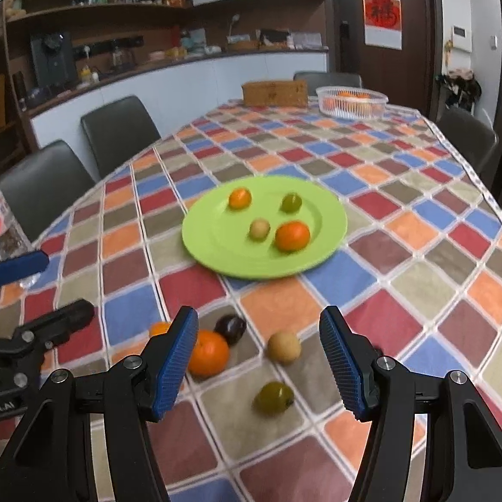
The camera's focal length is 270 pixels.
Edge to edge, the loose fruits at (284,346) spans 3.0 cm.
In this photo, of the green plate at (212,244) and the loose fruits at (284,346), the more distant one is the green plate.
